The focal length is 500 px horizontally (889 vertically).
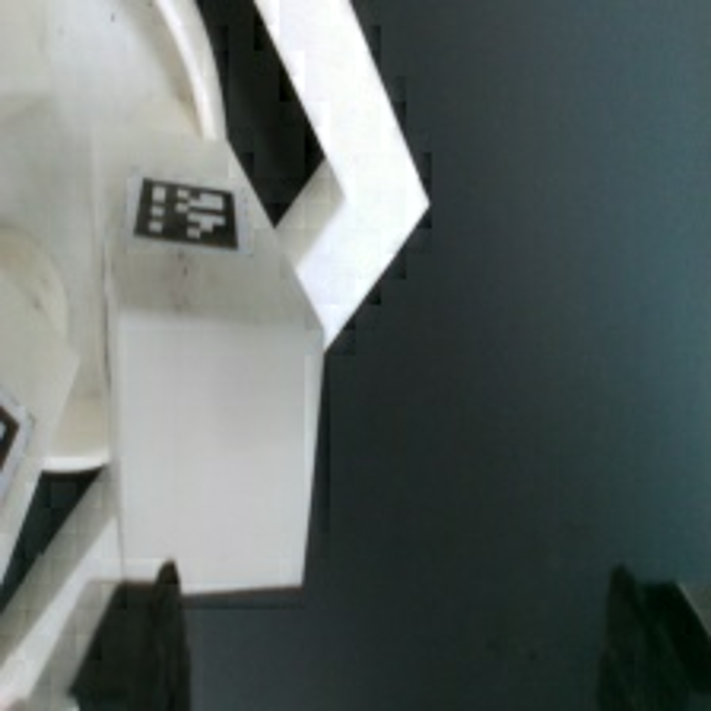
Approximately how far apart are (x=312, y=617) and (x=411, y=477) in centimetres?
6.0

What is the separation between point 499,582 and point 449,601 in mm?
27

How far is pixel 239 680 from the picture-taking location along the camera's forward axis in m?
0.236

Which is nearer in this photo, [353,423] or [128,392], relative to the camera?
[128,392]

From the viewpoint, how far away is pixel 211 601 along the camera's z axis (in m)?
0.221

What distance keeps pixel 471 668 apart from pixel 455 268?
0.437 ft

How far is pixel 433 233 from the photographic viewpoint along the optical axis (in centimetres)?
19.7

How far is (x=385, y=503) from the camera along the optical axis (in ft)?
0.747

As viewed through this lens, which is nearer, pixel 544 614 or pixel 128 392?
pixel 128 392

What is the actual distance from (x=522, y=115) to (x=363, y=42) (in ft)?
0.252

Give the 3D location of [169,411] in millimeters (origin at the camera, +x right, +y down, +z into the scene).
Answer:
(-36, 6, 94)

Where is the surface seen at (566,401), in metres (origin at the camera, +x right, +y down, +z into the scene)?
(0.096, 0.014, 0.235)

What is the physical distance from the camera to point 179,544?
101 millimetres

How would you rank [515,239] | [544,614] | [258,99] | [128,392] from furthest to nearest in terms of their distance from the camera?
[544,614], [515,239], [258,99], [128,392]

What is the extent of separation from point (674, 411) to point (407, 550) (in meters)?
0.139

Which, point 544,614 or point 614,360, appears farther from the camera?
point 544,614

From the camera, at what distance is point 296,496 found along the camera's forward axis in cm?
10.4

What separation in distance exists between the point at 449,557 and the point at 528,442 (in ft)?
0.161

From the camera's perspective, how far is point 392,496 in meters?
0.227

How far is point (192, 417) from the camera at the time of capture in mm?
95

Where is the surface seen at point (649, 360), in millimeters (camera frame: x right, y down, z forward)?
(137, 3, 238)

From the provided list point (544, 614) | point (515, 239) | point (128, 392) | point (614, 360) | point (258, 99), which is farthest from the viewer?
point (544, 614)

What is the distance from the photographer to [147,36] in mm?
154
